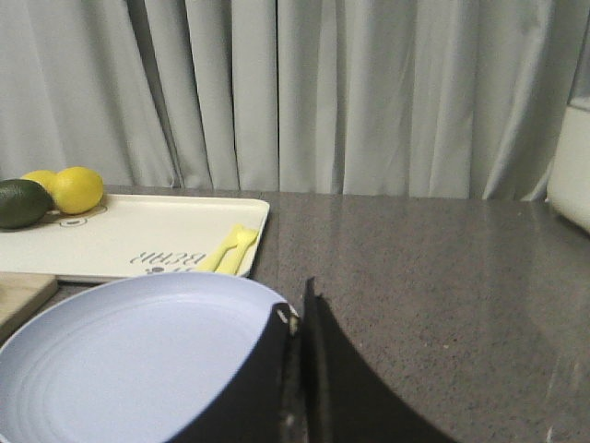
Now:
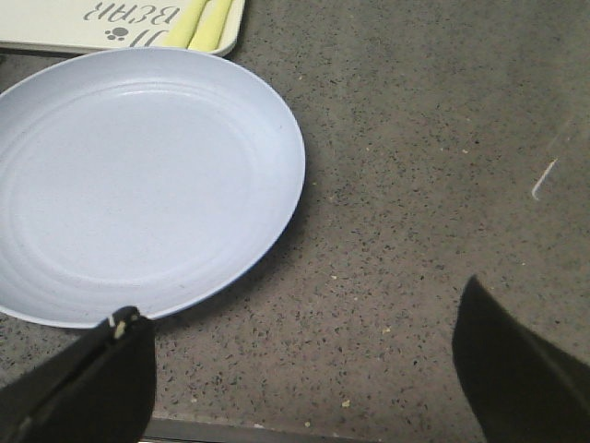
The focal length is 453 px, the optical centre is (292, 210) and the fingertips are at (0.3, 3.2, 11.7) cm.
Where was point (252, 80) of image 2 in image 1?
[262, 291]
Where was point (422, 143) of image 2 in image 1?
[408, 341]
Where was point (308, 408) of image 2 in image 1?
out of view
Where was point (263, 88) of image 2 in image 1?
[271, 295]
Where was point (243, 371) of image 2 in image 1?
out of view
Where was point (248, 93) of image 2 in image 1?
[258, 301]
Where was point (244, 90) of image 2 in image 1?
[256, 299]
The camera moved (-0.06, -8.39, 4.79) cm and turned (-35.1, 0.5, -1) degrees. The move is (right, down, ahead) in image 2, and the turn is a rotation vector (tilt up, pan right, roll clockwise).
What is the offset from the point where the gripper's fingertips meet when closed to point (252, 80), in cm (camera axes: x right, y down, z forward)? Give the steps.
Same point in image 1: (262, 291)
Lens distortion: small
With the camera's turn undone = (262, 291) rotated by (35.1, -0.5, 1) degrees = (256, -2)
Parallax in y = -2 - 80 = -82 px
Pixels from centre = -2 - 210 = -212 px
Depth = (focal length * move down - pixels from centre * move ahead) / parallax = (453 * (-8.39) - (-212) * 4.79) / (-82) = (-3800.67 - (-1015.48)) / (-82) = -2785.19 / (-82) = 34.0 cm
Right of the camera = (x - centre x) * depth / focal length = (252 - 292) * 34.0 / 453 = -3.0 cm
Down from the camera = (y - centre y) * depth / focal length = (80 - 210) * 34.0 / 453 = -9.8 cm
From the fingertips = (right, down, depth) - fingertips = (-3.0, -9.8, 34.0) - (0.3, 3.2, 11.7) = (-3.3, -13.0, 22.3) cm
Would the fingertips close on that exact spot? no
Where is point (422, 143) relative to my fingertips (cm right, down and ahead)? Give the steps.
Same point in image 1: (408, 341)
Lens distortion: small
With the camera's turn undone = (408, 341) rotated by (35.1, -0.5, 1) degrees = (406, 56)
Parallax in y = 56 - 143 = -87 px
Pixels from centre = 56 - 210 = -154 px
Depth = (focal length * move down - pixels from centre * move ahead) / parallax = (453 * (-8.39) - (-154) * 4.79) / (-87) = (-3800.67 - (-737.66)) / (-87) = -3063.01 / (-87) = 35.2 cm
Right of the camera = (x - centre x) * depth / focal length = (422 - 292) * 35.2 / 453 = 10.1 cm
Down from the camera = (y - centre y) * depth / focal length = (143 - 210) * 35.2 / 453 = -5.2 cm
From the fingertips = (right, down, depth) - fingertips = (10.1, -5.2, 35.2) - (0.3, 3.2, 11.7) = (9.8, -8.4, 23.5) cm
Would the fingertips close on that exact spot? no
